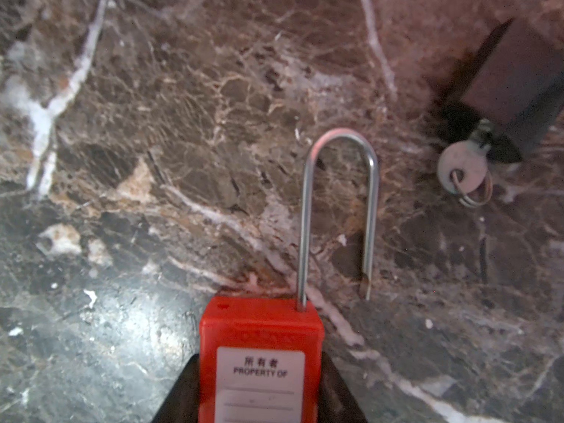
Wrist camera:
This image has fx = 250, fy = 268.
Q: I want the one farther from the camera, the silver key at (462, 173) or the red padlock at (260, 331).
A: silver key
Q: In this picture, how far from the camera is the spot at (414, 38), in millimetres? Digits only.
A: 96
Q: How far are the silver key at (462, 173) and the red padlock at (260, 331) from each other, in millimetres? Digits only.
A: 85
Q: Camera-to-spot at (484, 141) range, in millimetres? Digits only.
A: 94
